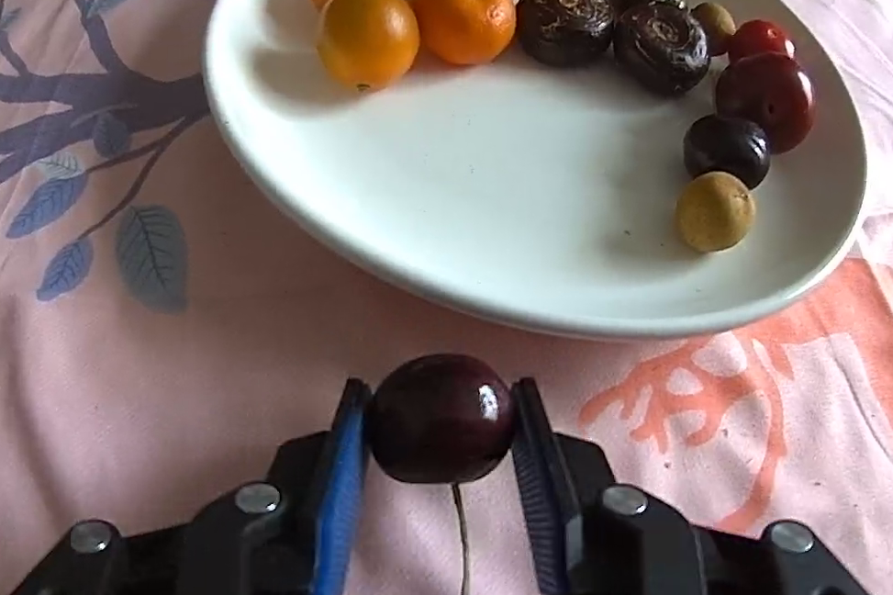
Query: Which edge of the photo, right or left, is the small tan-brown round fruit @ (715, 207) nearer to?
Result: right
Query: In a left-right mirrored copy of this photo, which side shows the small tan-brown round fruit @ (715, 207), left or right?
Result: left
